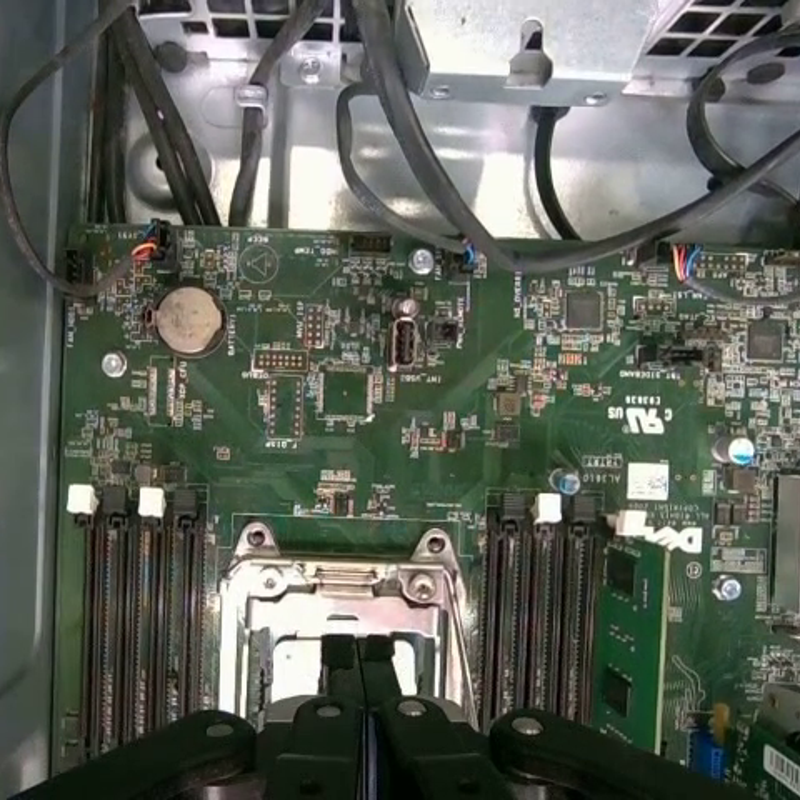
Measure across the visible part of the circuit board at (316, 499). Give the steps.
Physical size ~ 21.7 cm
Edge pixels: (66, 495), (774, 508)
Apparent size = sqrt((774 - 66)**2 + (508 - 495)**2) = 708 px
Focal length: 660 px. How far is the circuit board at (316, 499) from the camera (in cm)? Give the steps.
Depth = focal length * physical size / apparent size = 660 * 21.7 / 708 = 20.2 cm
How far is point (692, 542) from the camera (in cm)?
20.7
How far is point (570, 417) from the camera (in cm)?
20.7
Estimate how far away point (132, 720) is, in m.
0.204
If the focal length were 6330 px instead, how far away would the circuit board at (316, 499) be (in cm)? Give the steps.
Depth = focal length * physical size / apparent size = 6330 * 21.7 / 708 = 194.0 cm
